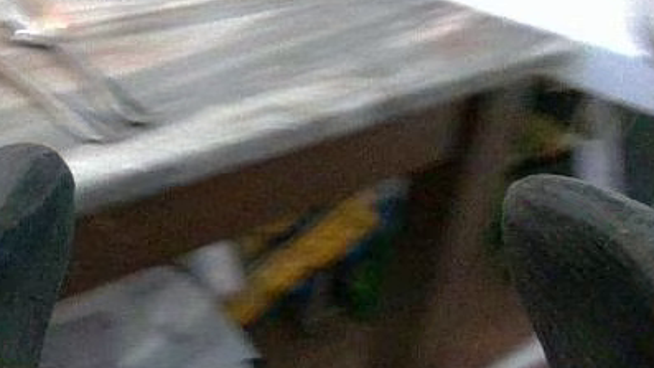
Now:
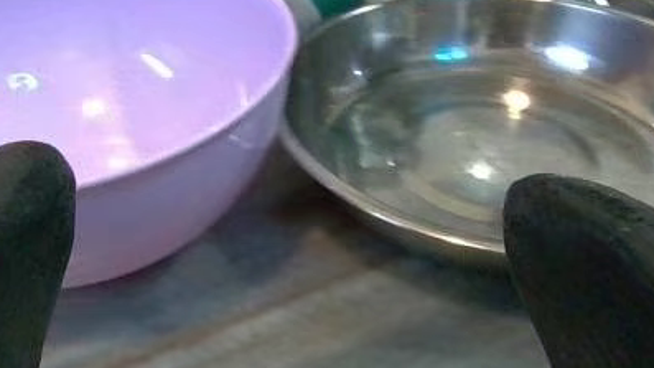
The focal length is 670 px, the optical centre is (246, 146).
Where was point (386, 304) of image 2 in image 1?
out of view
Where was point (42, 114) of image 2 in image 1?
out of view
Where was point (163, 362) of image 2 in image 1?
out of view
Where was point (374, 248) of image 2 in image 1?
out of view
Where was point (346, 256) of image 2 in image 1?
out of view
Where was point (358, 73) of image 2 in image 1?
out of view
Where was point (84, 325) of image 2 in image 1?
out of view
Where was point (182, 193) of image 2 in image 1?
out of view
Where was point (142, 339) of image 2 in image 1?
out of view
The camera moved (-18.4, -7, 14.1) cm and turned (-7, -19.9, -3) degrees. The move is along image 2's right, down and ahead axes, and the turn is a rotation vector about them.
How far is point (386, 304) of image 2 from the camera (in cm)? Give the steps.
Match in image 1: out of view, so can't triangulate
Depth by eye: about 18.5 cm
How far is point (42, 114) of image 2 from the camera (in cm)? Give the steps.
Match in image 1: out of view, so can't triangulate
Depth by eye: about 23.9 cm
